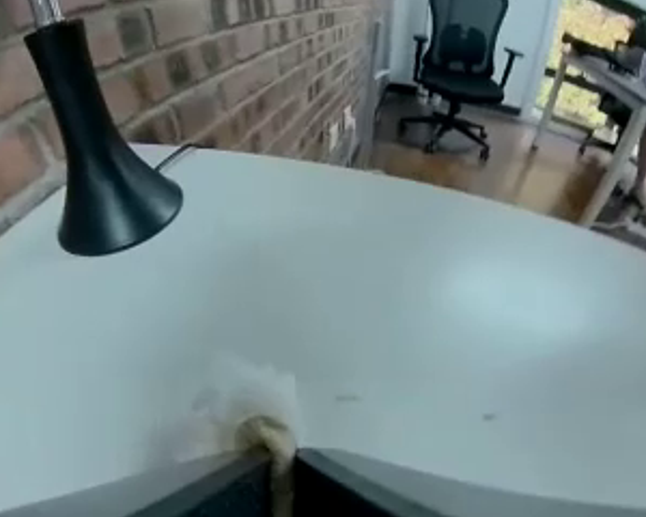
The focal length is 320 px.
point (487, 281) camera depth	19 centimetres
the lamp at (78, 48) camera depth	14 centimetres
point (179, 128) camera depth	40 centimetres
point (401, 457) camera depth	11 centimetres
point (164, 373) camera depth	13 centimetres
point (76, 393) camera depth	11 centimetres
